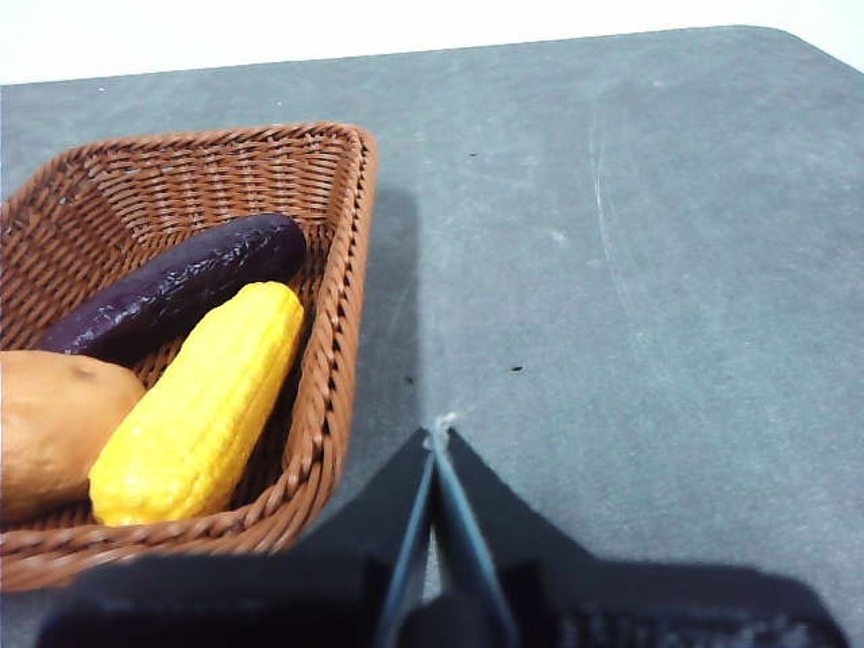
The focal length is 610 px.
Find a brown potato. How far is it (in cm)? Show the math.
Position in the image: (64, 401)
Opposite edges: (72, 355), (72, 500)
Size in the image = 500 - 355 = 145 px
Physical size ≈ 5.1 cm
Depth = focal length × physical size / size in the image = 610 × 5.1 / 145 = 21.5 cm
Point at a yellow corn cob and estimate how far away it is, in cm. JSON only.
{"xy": [172, 462], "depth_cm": 19.7}
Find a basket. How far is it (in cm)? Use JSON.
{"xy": [110, 203], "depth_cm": 37.3}
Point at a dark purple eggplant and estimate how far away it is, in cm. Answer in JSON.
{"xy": [159, 300], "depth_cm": 28.4}
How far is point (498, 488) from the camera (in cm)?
9.9
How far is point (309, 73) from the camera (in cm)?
64.6
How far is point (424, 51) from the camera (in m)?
0.681
